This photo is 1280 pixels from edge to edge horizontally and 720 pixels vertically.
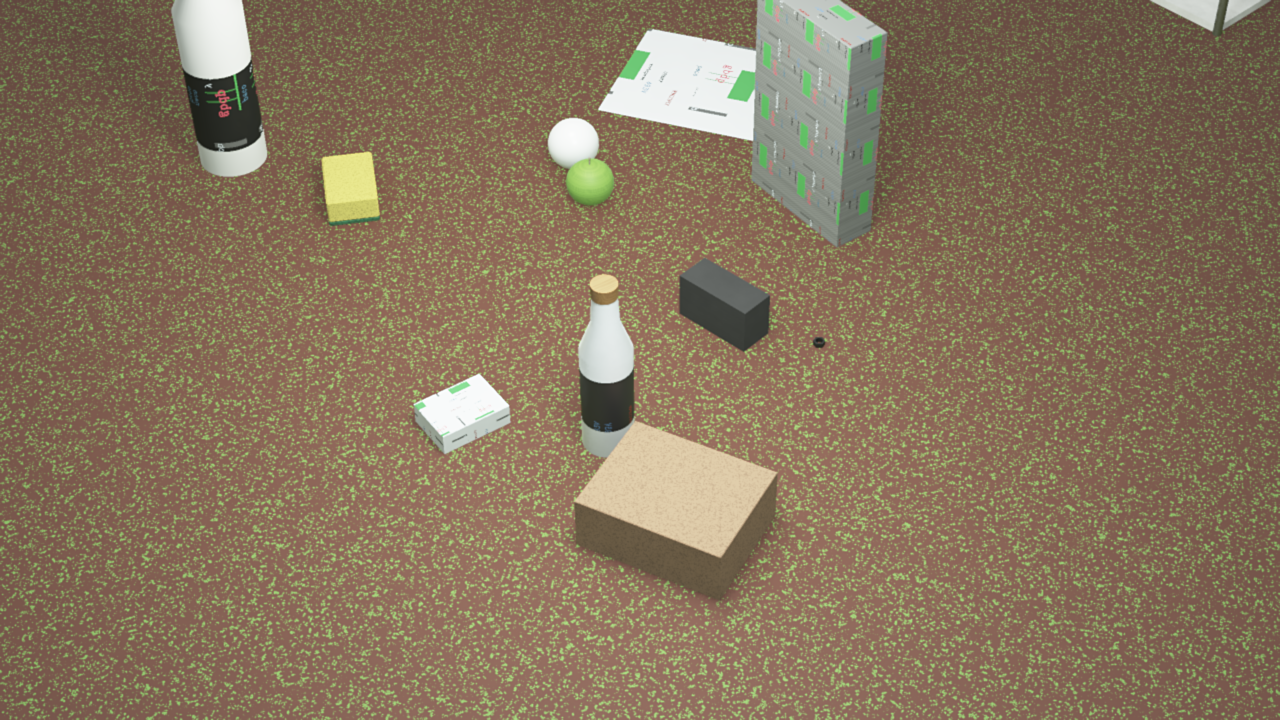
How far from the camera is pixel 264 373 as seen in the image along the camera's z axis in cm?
237.3

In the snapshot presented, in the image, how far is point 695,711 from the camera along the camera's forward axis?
2002 mm

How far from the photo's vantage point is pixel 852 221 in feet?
8.274

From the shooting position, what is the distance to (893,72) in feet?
9.238

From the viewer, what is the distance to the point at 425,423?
2.284 m

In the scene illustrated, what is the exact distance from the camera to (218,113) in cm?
258.6

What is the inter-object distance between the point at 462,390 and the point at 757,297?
1.195ft

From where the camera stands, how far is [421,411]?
228.2cm

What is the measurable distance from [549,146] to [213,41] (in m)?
0.447

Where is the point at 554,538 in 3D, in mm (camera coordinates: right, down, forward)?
(-92, 193, 2175)

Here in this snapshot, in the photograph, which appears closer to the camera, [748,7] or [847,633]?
[847,633]

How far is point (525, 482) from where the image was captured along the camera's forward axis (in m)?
2.237

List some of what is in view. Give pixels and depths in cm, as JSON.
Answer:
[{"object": "box", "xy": [462, 413], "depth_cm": 227.9}]

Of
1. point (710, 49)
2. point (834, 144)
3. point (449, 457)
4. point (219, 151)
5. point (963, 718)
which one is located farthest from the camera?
point (710, 49)

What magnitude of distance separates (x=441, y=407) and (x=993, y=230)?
29.83 inches

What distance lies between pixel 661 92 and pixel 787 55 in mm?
371

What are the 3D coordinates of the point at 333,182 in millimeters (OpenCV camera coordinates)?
(-393, -227, 2581)

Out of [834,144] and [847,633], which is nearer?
[847,633]
